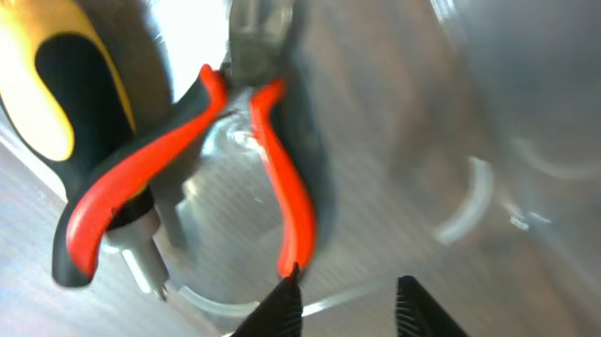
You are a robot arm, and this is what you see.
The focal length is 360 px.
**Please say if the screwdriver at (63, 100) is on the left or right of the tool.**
Left

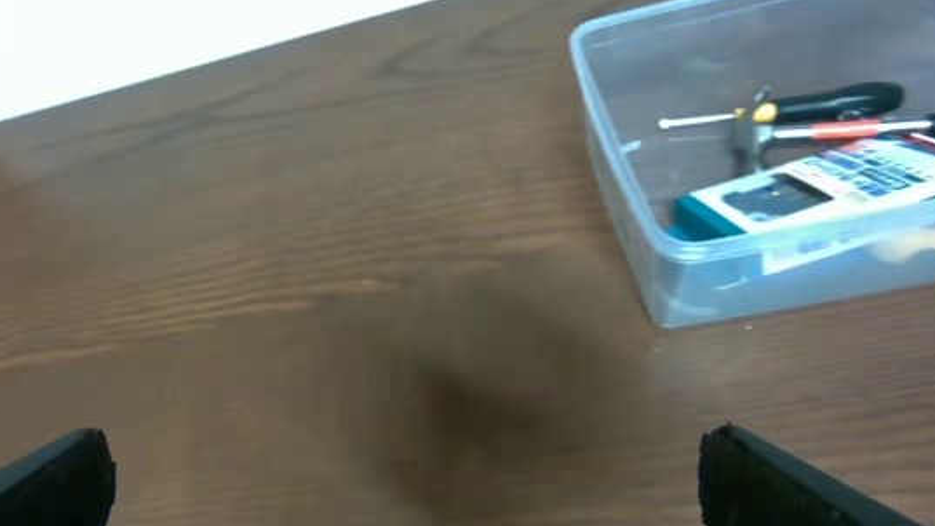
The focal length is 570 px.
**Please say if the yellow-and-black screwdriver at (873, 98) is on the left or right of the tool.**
Right

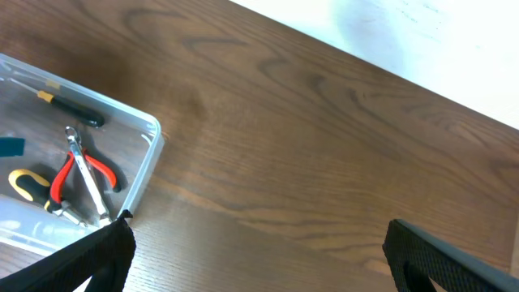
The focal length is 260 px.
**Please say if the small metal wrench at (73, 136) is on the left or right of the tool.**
Left

